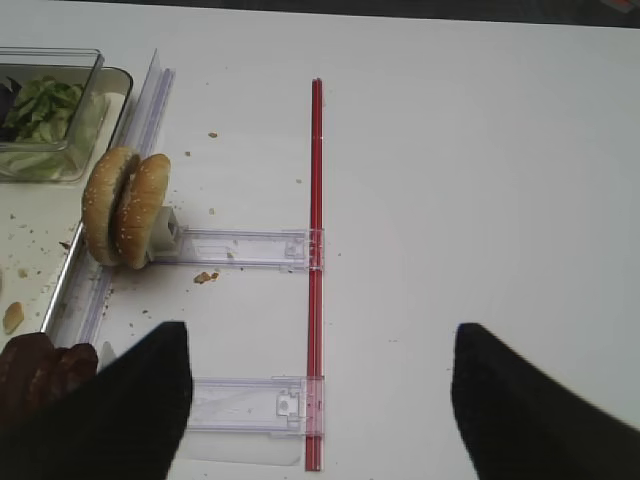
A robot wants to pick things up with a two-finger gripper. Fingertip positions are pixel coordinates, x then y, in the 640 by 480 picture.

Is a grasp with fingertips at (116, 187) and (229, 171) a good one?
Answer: No

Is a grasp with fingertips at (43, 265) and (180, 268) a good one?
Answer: No

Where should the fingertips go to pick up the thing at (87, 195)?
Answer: [[80, 189], [194, 207]]

